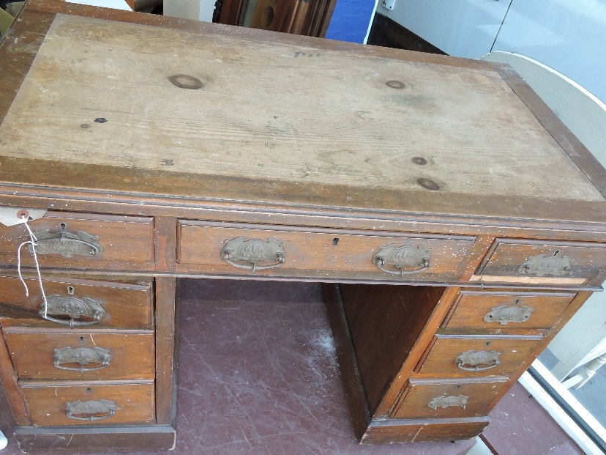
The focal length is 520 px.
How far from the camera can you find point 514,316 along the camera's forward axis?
1191 millimetres

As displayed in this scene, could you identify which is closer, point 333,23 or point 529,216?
point 529,216

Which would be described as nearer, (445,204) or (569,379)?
(445,204)

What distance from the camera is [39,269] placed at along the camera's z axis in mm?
894

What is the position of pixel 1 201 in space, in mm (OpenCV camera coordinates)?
(-463, -39, 783)

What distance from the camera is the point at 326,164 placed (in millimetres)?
980

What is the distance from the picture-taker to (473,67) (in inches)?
58.2

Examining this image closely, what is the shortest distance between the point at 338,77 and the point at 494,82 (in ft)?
1.53

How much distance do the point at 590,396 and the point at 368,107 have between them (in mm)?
1283

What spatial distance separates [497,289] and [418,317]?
19 centimetres

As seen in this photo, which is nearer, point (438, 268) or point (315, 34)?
point (438, 268)

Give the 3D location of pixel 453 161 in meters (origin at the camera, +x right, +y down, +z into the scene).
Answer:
(0.31, -0.14, 1.08)

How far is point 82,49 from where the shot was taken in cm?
113

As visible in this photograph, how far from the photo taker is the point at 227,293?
1802 millimetres

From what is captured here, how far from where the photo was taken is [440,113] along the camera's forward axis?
1.23 metres

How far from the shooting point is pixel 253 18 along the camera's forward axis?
8.72 feet

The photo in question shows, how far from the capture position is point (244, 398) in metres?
1.50

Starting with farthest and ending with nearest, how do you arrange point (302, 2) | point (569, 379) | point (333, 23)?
point (333, 23) > point (302, 2) > point (569, 379)

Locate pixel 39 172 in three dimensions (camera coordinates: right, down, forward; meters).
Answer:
(-0.42, -0.09, 0.81)

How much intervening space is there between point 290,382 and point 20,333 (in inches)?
32.0

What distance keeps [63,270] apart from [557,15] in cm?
219

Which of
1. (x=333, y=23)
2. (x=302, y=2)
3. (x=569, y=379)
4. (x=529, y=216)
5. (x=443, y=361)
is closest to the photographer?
(x=529, y=216)

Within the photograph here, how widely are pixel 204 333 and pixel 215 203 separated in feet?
2.99
